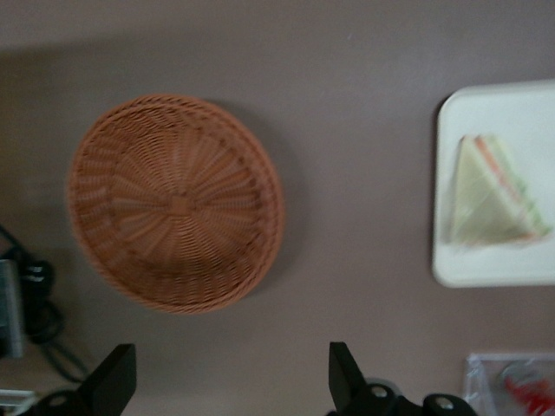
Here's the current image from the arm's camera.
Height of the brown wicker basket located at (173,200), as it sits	55 millimeters
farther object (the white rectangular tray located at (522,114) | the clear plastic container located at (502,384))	the clear plastic container
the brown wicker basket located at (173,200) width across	291 millimeters
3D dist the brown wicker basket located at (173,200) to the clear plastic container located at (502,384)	560 millimeters
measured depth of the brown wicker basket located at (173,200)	481 millimeters
